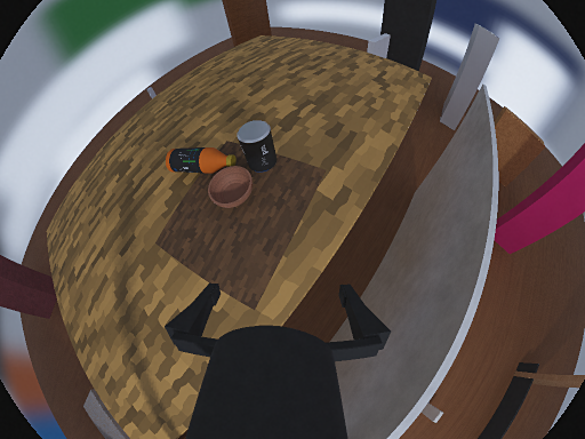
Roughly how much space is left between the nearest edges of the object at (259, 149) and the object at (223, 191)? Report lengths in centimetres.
2.2 cm
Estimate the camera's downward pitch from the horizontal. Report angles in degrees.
65°
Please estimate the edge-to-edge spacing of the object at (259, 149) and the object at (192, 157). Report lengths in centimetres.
2.6 cm
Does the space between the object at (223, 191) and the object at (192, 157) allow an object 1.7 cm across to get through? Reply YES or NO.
NO
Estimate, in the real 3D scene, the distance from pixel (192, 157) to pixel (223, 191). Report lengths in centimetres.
12.2 cm
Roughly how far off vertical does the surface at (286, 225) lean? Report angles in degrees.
90°
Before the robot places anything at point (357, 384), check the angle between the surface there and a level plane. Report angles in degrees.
90°
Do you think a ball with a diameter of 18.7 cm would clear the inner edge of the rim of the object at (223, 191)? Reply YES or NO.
NO
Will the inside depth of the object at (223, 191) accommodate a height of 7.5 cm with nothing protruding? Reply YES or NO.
NO
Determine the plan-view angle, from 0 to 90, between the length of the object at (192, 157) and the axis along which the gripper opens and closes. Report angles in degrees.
11°
